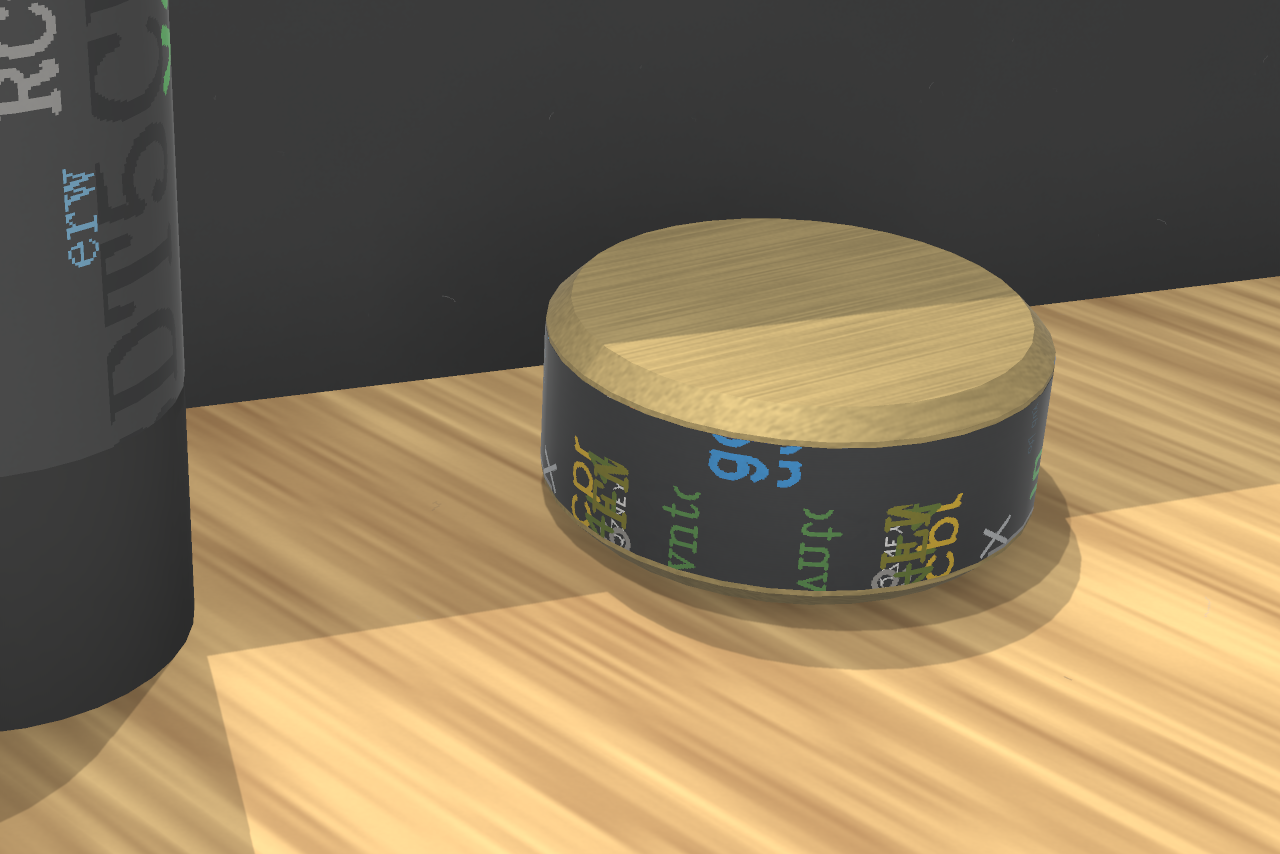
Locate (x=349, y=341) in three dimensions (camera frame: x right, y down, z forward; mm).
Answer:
(-53, -16, 408)

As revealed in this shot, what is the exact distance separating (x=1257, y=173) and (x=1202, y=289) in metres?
0.027

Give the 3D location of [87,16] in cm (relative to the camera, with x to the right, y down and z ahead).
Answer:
(-6.8, -5.1, 27.5)

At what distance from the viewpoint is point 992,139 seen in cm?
44.2

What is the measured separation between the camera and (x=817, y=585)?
0.346 metres

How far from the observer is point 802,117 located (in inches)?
16.66

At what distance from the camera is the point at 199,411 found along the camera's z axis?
1.316ft

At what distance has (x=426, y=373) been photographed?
0.417m

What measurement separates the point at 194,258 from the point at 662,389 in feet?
0.320

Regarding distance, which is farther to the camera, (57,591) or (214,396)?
(214,396)

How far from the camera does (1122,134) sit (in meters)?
0.453

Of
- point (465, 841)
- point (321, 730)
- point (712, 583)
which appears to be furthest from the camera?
point (712, 583)

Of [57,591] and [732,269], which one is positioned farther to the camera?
[732,269]

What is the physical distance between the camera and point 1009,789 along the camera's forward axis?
0.311 m

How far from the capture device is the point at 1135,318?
46.1 centimetres

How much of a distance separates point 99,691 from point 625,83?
15.4 centimetres

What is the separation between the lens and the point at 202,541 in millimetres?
360

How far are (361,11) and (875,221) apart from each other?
0.378 feet

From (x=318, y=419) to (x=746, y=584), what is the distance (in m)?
0.096

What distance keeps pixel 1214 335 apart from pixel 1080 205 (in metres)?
0.038

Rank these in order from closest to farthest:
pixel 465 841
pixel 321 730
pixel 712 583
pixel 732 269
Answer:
pixel 465 841 < pixel 321 730 < pixel 712 583 < pixel 732 269

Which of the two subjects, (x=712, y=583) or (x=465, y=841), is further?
(x=712, y=583)

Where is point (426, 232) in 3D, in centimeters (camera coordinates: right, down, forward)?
(-3.9, -3.5, 40.4)
